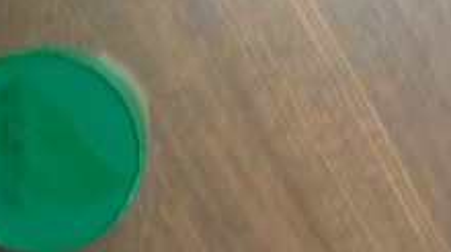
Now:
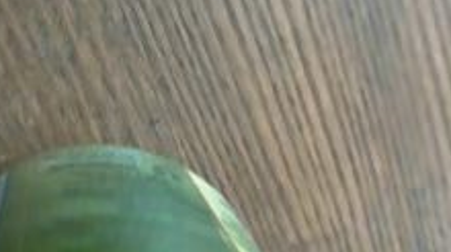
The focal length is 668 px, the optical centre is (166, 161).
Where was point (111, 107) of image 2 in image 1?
[70, 33]
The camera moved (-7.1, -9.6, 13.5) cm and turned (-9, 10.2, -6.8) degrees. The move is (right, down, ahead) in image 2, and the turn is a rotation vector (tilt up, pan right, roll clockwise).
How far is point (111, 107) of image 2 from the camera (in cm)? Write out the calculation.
Same point in image 1: (70, 33)
Lens distortion: small
Corrected for the turn = (70, 33) rotated by (9, -10.2, 6.8) degrees = (-39, -107)
Disparity in y = -107 - 107 = -214 px
Pixels from centre = -107 - 161 = -268 px
Depth = (focal length × move down - pixels from centre × move ahead) / disparity = (668 × (-9.6) - (-268) × 13.5) / (-214) = (-6412.8 - (-3618)) / (-214) = -2794.8 / (-214) = 13.1 cm
